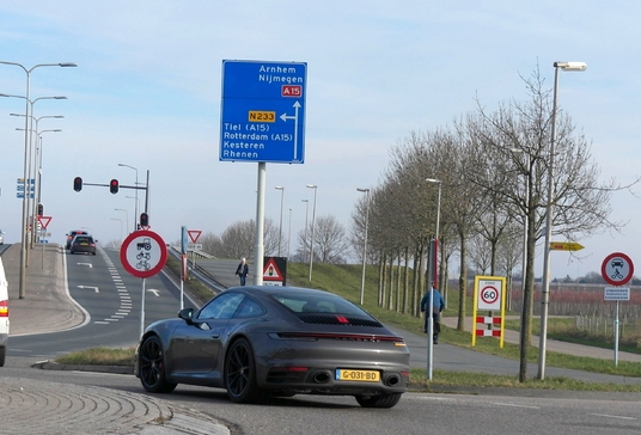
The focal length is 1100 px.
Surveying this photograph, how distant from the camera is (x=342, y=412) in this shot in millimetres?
11717

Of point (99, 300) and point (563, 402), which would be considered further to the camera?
point (99, 300)

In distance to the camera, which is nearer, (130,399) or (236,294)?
(130,399)

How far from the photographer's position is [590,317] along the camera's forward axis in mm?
68157

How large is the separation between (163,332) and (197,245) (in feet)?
105

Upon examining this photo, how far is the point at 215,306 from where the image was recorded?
13.4 m

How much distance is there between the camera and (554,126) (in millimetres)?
20447

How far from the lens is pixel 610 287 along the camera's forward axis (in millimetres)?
29141

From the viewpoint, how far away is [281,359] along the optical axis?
11.7 metres

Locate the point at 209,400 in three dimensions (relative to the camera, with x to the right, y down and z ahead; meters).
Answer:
(-1.26, 2.08, 12.45)

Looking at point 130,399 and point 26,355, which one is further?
point 26,355

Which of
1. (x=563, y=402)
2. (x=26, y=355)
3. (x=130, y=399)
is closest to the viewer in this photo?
(x=130, y=399)

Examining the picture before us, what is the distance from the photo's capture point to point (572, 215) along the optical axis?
34232mm

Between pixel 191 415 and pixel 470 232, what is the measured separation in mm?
41680

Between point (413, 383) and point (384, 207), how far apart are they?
4545 cm

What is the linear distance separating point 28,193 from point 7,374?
3962cm

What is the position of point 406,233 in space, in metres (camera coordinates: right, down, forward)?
(4.43, 0.84, 56.70)

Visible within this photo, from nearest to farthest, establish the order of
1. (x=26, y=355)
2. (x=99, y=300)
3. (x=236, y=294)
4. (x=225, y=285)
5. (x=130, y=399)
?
(x=130, y=399) → (x=236, y=294) → (x=26, y=355) → (x=99, y=300) → (x=225, y=285)

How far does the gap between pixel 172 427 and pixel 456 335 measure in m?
39.4

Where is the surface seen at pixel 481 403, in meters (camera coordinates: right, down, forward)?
(2.11, 2.44, 14.33)

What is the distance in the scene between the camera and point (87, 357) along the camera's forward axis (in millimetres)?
20473

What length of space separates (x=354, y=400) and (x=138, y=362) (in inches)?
113

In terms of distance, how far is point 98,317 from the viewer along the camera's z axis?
150ft
